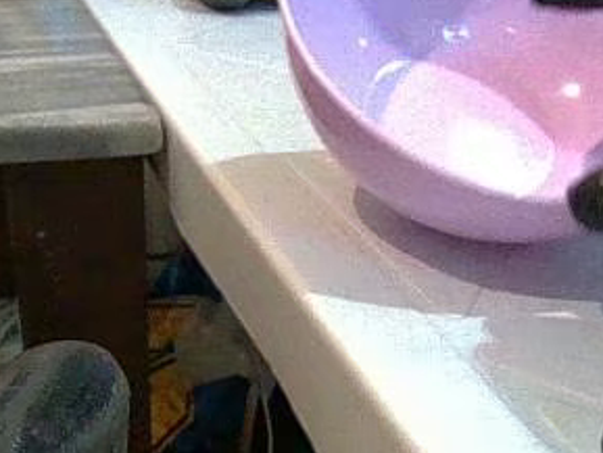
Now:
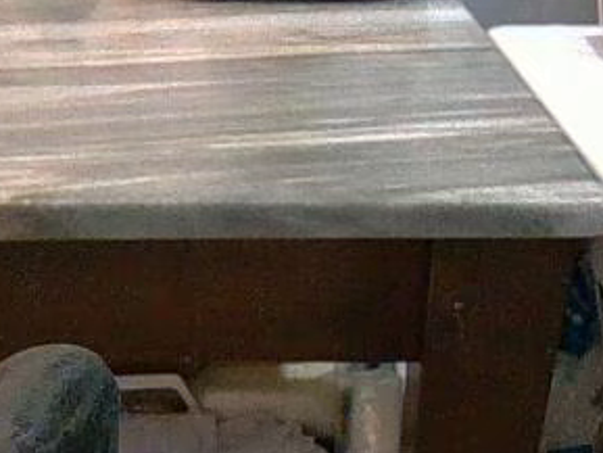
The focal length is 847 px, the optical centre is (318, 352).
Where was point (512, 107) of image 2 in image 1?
[80, 46]
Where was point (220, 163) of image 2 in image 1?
out of view
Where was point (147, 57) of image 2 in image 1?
out of view
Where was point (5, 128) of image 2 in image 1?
out of view
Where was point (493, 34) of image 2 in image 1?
out of view
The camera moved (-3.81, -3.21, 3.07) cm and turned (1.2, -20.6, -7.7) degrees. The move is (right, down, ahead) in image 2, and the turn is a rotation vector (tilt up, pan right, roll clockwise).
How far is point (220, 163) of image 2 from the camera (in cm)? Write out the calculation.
In image 1: out of view, so can't triangulate
Depth ≈ 36.0 cm
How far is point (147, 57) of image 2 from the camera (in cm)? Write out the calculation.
In image 1: out of view, so can't triangulate
Depth ≈ 51.9 cm
